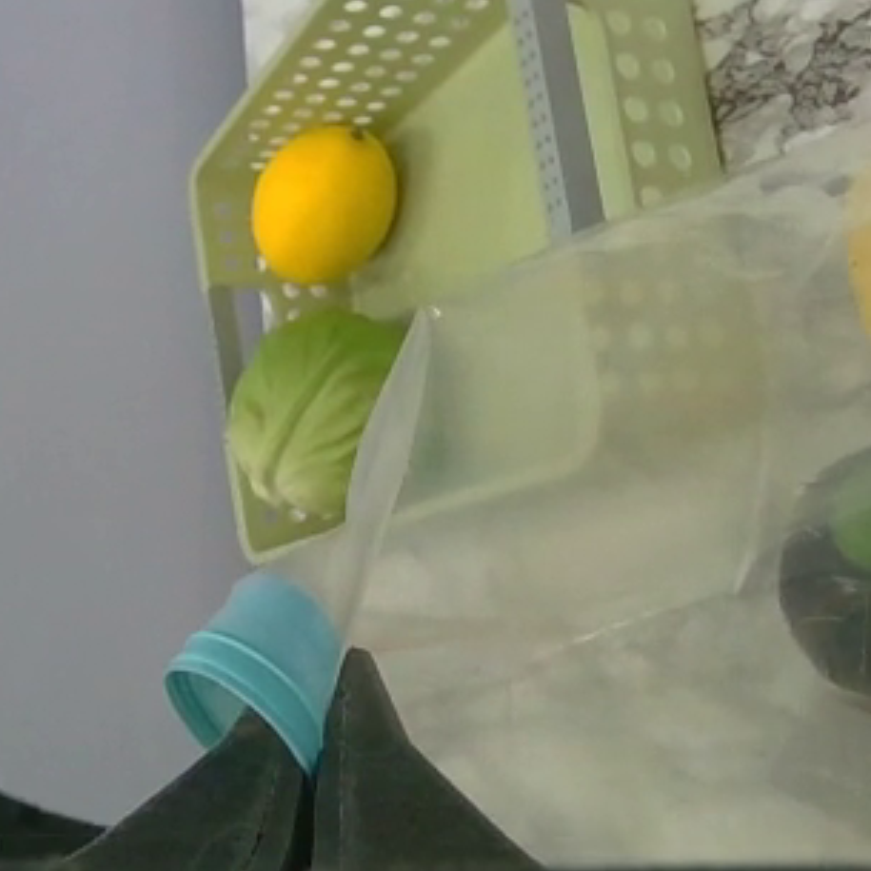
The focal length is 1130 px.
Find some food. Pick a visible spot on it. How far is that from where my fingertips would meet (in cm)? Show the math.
Where the fingertips would meet: pixel (329, 671), depth ≈ 14.9 cm
Food: pixel (326, 195), depth ≈ 51.4 cm
Ahead = object depth − fingertip depth = 51.4 − 14.9 = 36.5 cm
Right of the fingertips ≈ -1.6 cm
Down from the fingertips ≈ -17.0 cm
Total distance = √(ahead² + right² + down²) = √(36.5² + (-1.6)² + (-17.0)²) = 40.3 cm
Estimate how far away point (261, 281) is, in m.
0.585
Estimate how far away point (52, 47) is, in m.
0.704
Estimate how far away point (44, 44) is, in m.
0.701
